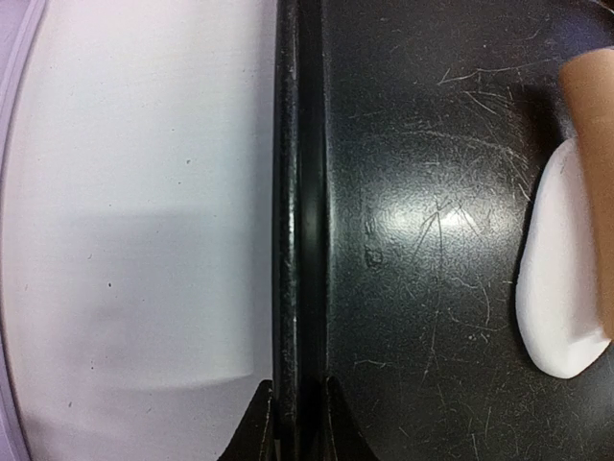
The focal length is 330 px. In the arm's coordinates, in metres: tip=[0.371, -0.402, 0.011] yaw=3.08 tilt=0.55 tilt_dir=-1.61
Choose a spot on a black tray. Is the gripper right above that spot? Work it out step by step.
Black tray: at (291, 192)
Spot straight below the gripper: (297, 389)
Gap right in the picture ≈ -0.002 m
Gap up in the picture ≈ 0.059 m
Picture right, in the arm's axes = (cos(yaw), sin(yaw)) = (cos(3.08), sin(3.08)) = (-0.998, 0.062)
Picture up, in the arm's axes = (-sin(yaw), cos(yaw)) = (-0.062, -0.998)
Move = gap right · picture right + gap up · picture up = -0.002 · (-0.998, 0.062) + 0.059 · (-0.062, -0.998) = (-0.002, -0.059) m
New position = tip + move = (0.371, -0.402) + (-0.002, -0.059) = (0.369, -0.461) m
Distance to move = √((-0.002)² + (-0.059)²) = 0.059 m
Lined up (within 0.02 m)? 0.059 ≥ 0.02, so no
